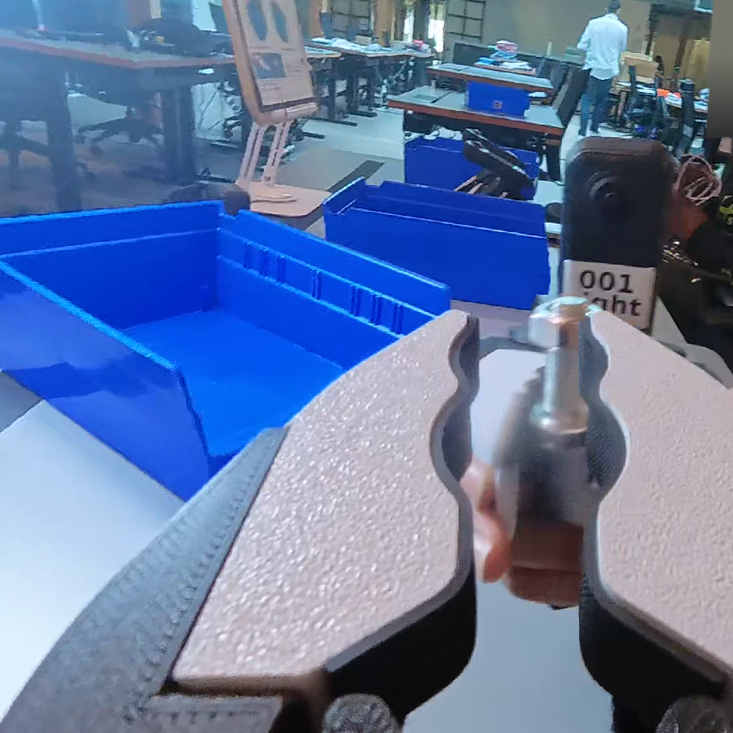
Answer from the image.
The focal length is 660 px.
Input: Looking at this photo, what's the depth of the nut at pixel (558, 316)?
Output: 14.4 cm.
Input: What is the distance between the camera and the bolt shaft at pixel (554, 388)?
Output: 15.3 cm.
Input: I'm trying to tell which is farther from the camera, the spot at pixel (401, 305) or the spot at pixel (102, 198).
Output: The spot at pixel (102, 198).
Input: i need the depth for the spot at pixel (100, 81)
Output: 380.1 cm.
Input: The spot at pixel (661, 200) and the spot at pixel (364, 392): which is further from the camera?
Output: The spot at pixel (661, 200).
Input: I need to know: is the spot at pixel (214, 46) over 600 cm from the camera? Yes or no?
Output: No.
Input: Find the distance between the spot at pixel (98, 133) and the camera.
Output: 490.3 cm.
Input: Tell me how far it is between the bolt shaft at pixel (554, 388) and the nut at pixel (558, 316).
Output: 1.9 cm.
